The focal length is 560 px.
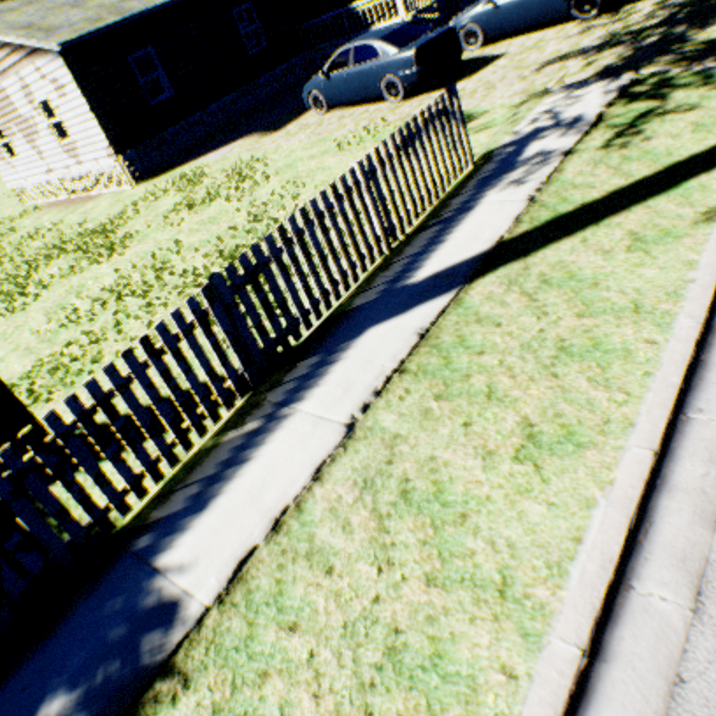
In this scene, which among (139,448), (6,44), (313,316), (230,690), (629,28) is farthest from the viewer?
(6,44)

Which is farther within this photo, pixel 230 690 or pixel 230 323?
pixel 230 323

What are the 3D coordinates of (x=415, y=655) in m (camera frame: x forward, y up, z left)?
(3.21, -1.58, -0.28)

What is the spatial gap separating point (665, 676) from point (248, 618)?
2.27 m

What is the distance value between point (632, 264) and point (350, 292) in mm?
2989

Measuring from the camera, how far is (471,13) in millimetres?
15003

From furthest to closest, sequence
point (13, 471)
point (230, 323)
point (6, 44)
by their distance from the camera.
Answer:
1. point (6, 44)
2. point (230, 323)
3. point (13, 471)

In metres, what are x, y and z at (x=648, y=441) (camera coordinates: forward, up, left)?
(3.82, -0.50, -1.80)

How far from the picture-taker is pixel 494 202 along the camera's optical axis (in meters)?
7.30

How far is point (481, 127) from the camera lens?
33.3ft

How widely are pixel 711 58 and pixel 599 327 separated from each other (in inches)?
270

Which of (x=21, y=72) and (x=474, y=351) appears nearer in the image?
(x=474, y=351)

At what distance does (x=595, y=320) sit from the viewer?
488 cm

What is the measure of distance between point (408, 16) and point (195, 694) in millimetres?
21354

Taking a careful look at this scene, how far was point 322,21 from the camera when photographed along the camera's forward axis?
22777mm

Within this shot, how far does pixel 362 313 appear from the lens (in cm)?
621

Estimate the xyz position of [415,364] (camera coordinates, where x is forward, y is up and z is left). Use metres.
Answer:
(5.19, -0.03, -0.49)

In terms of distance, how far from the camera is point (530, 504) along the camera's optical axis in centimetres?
372

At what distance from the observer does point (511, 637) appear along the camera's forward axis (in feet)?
10.3

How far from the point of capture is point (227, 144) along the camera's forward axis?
17.7m

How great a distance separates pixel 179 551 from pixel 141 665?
82 cm

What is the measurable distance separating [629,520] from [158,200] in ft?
46.5

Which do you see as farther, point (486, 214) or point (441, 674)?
point (486, 214)
